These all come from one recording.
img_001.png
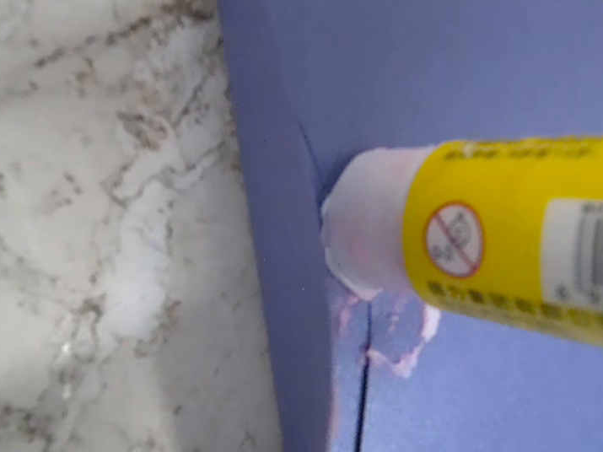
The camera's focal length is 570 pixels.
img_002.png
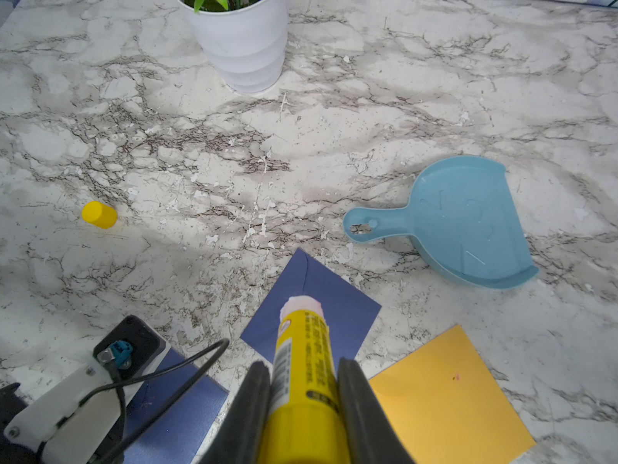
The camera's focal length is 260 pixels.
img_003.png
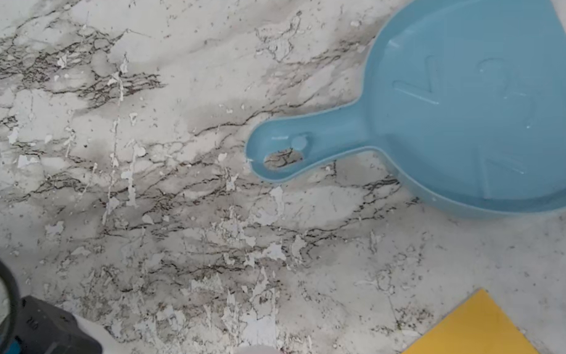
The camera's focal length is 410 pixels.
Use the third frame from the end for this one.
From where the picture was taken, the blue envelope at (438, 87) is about 112 millimetres away.
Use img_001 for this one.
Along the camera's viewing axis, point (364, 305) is 98 millimetres out.
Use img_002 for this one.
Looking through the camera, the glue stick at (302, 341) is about 87 millimetres away.
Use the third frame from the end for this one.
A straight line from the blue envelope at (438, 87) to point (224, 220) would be 50 millimetres long.
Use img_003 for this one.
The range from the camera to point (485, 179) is 261 millimetres.
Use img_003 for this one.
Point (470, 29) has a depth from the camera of 292 millimetres.
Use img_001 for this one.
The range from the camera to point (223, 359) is 90 millimetres.
